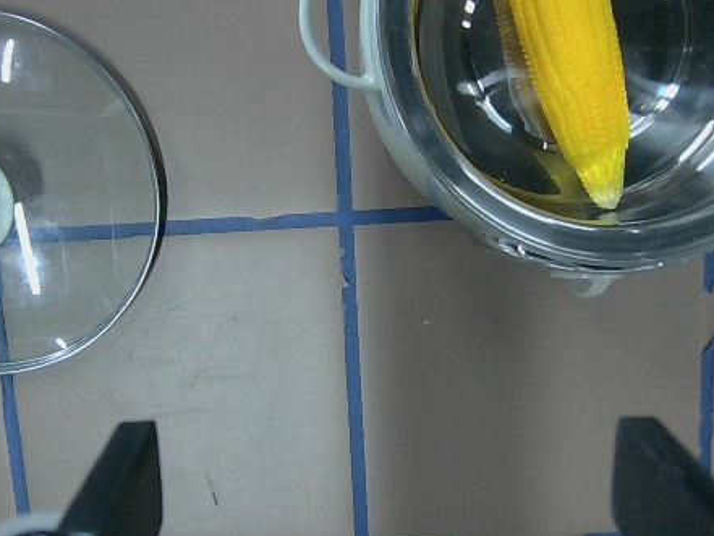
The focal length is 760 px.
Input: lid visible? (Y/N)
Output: Y
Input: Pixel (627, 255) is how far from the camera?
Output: 36.4 centimeters
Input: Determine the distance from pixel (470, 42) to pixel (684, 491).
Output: 37.0 centimeters
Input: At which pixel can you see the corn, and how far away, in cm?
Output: (561, 25), 39.5 centimeters
